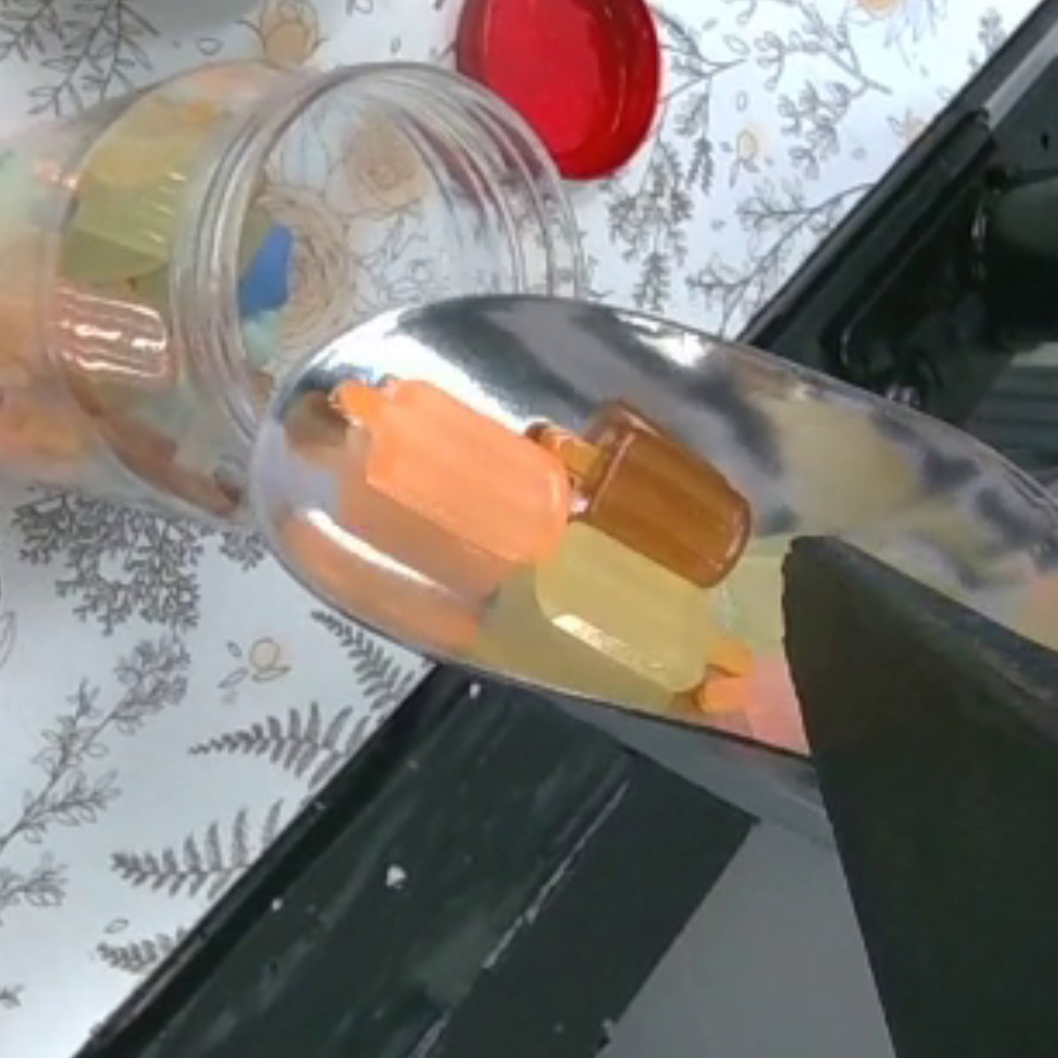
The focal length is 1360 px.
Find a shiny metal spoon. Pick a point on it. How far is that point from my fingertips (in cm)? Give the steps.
Where the fingertips would meet: pixel (382, 564), depth ≈ 14.9 cm
Shiny metal spoon: pixel (824, 458), depth ≈ 17.4 cm
Forward = object depth - fingertip depth = 17.4 - 14.9 = 2.5 cm
Right of the fingertips ≈ 5.6 cm
Down from the fingertips ≈ -1.1 cm
Total distance = √(forward² + right² + down²) = √(2.5² + 5.6² + (-1.1)²) = 6.2 cm
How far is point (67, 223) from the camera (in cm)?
21.1
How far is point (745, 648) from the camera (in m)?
0.17
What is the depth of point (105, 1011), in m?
0.30
